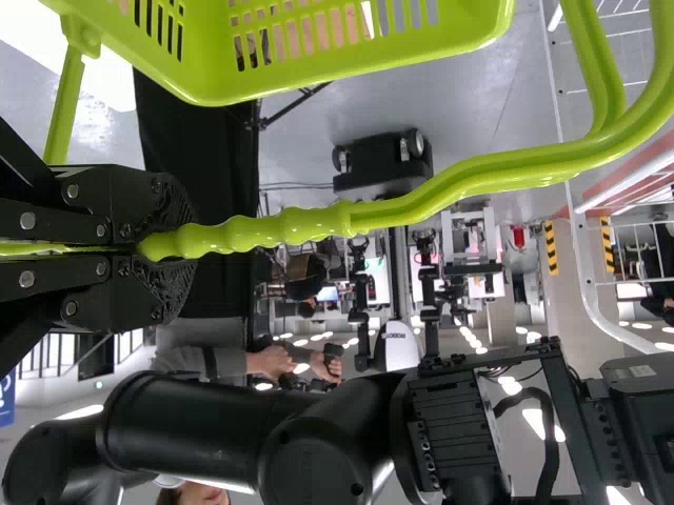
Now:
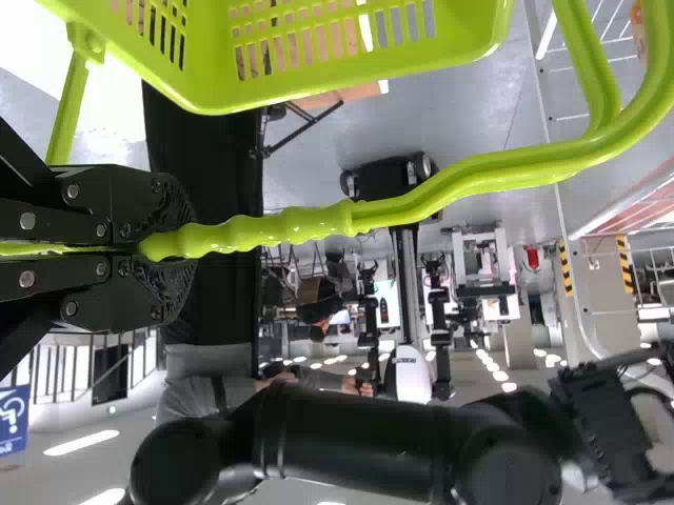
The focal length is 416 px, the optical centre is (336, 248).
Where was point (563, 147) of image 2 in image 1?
moved
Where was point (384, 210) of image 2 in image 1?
moved
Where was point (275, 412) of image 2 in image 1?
moved
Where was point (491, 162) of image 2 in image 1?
moved
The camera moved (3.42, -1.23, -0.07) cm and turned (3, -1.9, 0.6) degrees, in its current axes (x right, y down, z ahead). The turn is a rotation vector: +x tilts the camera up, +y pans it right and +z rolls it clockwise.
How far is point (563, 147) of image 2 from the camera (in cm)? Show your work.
Same point in image 1: it moved, so can't triangulate
Estimated depth ~ 15.4 cm
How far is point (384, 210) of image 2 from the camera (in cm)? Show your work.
Same point in image 1: it moved, so can't triangulate
Estimated depth ~ 17.0 cm
